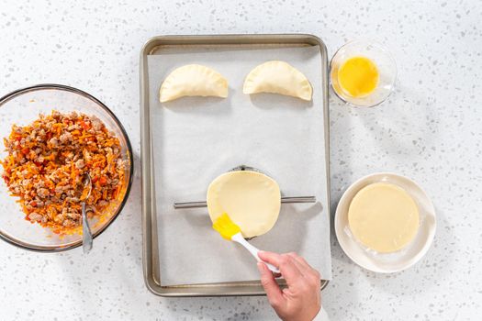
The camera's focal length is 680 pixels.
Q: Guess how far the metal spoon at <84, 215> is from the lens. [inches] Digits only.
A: 43
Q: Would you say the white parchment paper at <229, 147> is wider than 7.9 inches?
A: Yes.
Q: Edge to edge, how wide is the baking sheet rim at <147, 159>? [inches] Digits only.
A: 13
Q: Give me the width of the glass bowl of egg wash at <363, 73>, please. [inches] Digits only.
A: 5
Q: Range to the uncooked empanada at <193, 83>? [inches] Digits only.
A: 46
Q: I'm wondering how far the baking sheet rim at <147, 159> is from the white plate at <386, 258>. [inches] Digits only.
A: 18
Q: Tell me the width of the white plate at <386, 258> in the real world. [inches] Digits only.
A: 7
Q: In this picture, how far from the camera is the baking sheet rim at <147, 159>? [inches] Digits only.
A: 46
